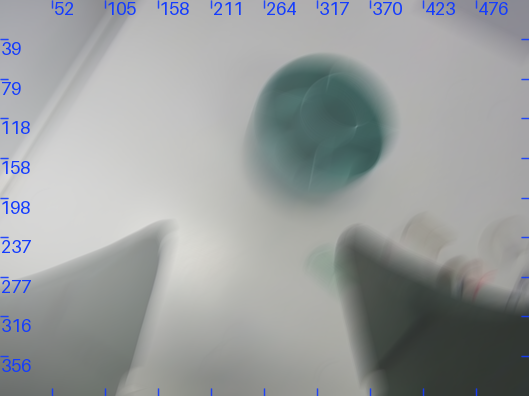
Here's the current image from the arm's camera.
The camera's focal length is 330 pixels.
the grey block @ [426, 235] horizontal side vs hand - Right
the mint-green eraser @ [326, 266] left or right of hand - Right
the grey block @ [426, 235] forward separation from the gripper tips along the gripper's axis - 16 centimetres
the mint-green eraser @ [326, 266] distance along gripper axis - 11 centimetres
